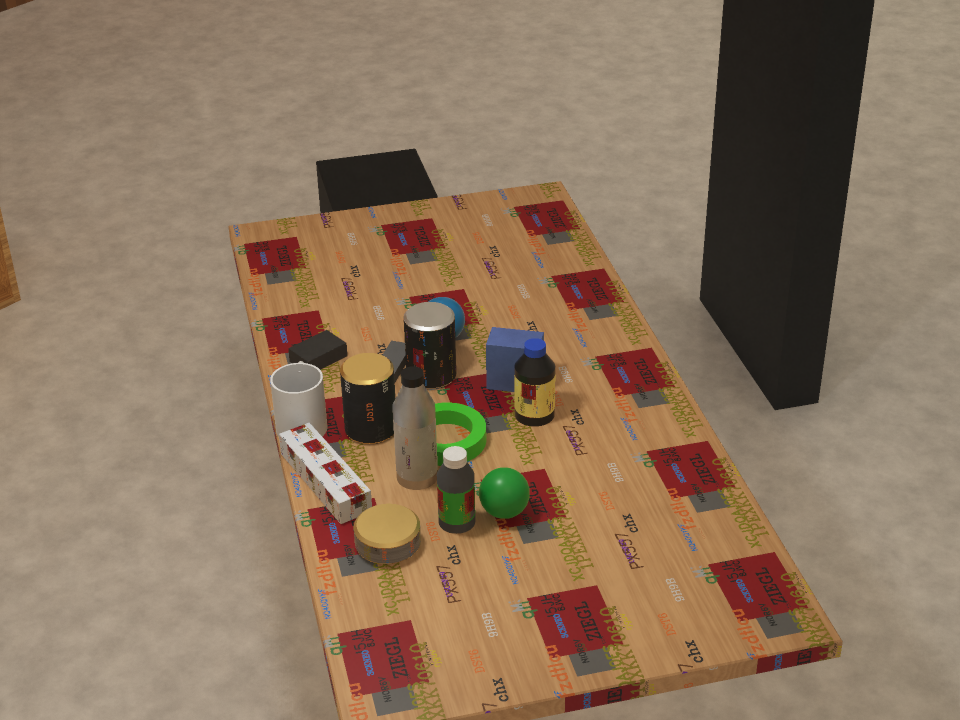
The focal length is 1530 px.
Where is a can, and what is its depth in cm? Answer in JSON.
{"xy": [387, 533], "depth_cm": 193.8}
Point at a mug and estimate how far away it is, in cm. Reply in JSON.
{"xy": [298, 397], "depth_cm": 209.9}
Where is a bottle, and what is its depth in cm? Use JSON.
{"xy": [415, 432], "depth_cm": 200.5}
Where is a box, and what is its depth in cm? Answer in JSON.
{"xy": [319, 350], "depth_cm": 228.8}
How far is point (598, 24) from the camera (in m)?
5.17
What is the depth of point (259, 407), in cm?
343.5
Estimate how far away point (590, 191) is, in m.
4.22
